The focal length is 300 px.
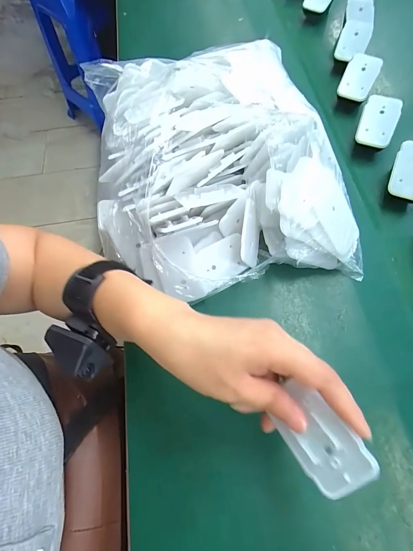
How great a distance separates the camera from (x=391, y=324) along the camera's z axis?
0.304m

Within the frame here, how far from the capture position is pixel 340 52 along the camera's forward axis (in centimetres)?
43.1

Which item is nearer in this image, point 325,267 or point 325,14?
point 325,267

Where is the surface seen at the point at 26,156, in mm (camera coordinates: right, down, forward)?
(-845, -557, 1386)

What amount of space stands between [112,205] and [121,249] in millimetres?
52

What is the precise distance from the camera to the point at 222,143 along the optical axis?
0.978 feet

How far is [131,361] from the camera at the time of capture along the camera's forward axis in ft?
0.947

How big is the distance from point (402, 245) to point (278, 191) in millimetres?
171

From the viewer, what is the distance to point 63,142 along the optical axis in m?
1.341

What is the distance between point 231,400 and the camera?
0.633 feet

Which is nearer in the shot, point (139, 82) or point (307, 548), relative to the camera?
point (307, 548)

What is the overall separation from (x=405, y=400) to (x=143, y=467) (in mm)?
249

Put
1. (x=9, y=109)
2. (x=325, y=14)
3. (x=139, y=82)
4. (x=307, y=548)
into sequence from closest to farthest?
(x=307, y=548), (x=139, y=82), (x=325, y=14), (x=9, y=109)

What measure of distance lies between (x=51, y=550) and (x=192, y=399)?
0.146 metres

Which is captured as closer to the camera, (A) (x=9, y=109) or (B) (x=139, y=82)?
(B) (x=139, y=82)

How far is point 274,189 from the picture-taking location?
0.293 metres

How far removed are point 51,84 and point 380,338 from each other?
175.6 centimetres

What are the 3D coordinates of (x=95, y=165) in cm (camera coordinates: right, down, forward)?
(-48.1, -47.5, 127.9)

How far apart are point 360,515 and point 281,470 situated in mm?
66

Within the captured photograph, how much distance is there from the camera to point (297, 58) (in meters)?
0.548

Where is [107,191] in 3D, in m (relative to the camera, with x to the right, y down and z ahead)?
(-0.117, -0.099, 0.351)

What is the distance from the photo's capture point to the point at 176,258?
30.4 centimetres

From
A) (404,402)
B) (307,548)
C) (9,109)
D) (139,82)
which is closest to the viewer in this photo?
(307,548)
